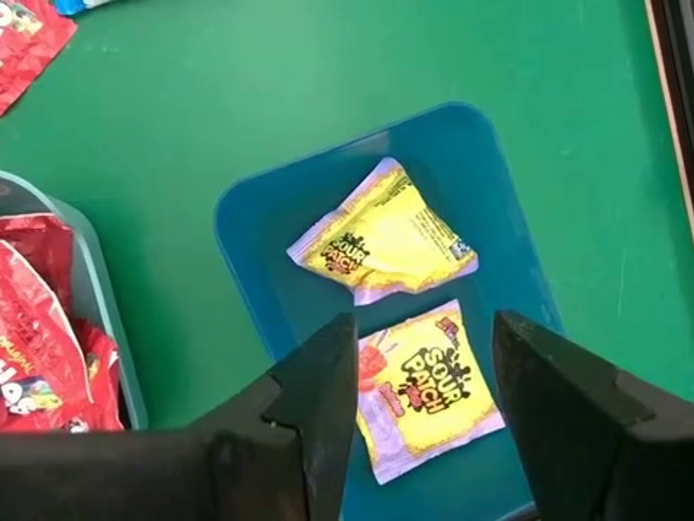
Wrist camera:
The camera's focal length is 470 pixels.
The distance from the camera to point 590,129 is 27.6 cm.
Between point 229,183 and point 597,479, the more distant from the lens is point 229,183.
The picture puts point 258,243 at a depth of 25.1 cm.
Measured from the camera, point 691,468 is 4.6 cm away.
The real-world distance between point 597,479 and point 258,243 is approximately 20.9 cm.
